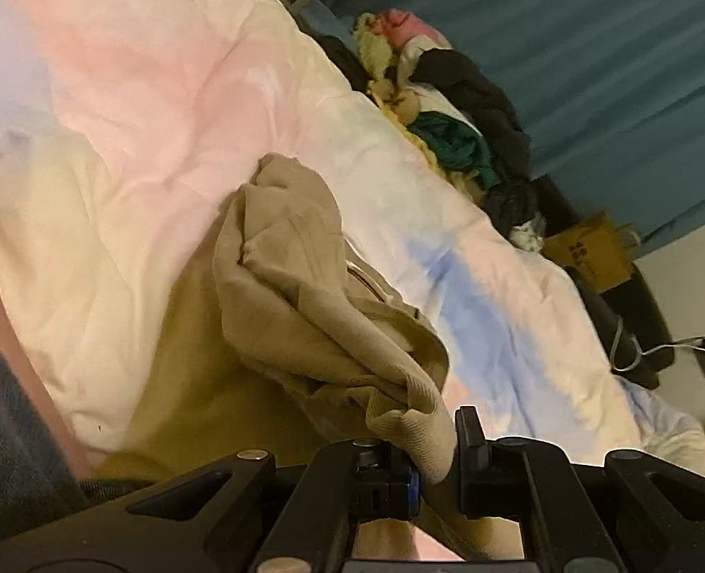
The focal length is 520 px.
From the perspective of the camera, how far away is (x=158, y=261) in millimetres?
321

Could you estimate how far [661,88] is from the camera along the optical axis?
5.198ft

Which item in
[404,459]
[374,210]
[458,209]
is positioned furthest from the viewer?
[458,209]

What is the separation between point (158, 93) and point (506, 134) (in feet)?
3.859

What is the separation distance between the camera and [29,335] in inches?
9.30

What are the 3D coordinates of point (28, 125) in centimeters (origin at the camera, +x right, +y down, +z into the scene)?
(-20.8, -9.8, 26.9)

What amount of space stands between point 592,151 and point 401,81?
36.20 inches

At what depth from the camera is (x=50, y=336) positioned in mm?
245

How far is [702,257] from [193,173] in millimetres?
2172

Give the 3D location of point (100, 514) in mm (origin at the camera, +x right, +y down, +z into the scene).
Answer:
(-41, 35, 70)

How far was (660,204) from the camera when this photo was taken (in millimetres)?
1925

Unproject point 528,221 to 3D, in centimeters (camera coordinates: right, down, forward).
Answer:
(55.3, -20.7, 157.3)

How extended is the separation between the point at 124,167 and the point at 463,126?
1.142m

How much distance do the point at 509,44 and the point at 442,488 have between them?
179.4cm

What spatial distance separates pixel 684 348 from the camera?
1.693 metres

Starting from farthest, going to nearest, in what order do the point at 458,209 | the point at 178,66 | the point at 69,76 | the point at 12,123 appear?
the point at 458,209 → the point at 178,66 → the point at 69,76 → the point at 12,123

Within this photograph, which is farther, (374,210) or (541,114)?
(541,114)

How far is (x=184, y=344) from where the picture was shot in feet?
0.968

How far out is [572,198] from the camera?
1.962m

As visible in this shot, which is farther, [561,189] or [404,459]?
[561,189]

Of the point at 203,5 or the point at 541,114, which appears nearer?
the point at 203,5

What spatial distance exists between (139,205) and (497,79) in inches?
64.19

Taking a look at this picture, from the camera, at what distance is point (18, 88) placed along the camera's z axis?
278 millimetres
